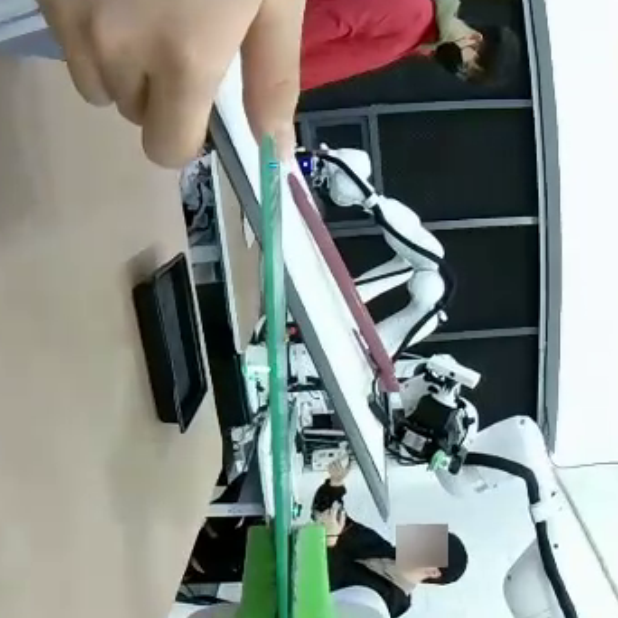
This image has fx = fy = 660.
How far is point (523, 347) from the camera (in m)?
4.830
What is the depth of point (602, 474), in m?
4.587
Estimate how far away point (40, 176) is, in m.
0.482
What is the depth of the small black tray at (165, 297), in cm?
76.4
